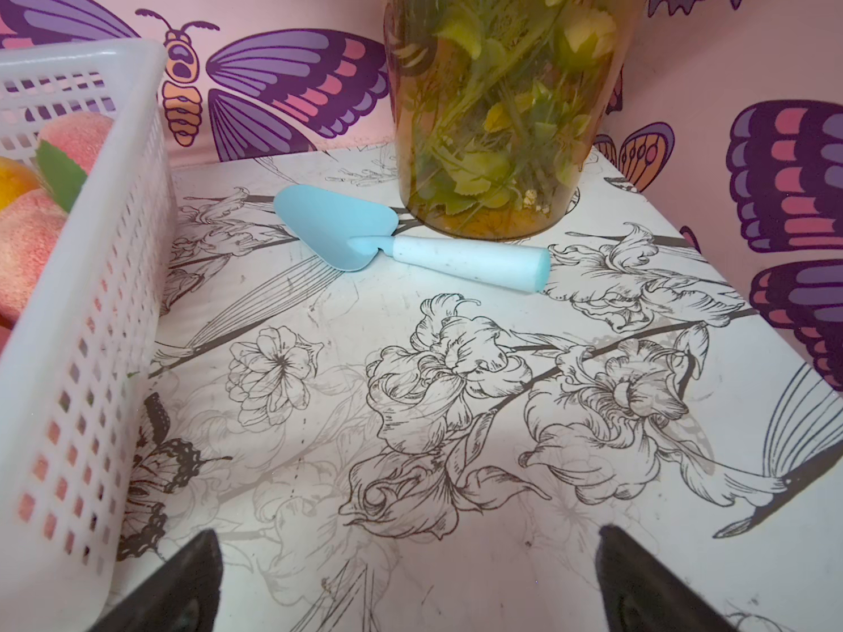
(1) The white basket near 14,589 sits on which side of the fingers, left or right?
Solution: left
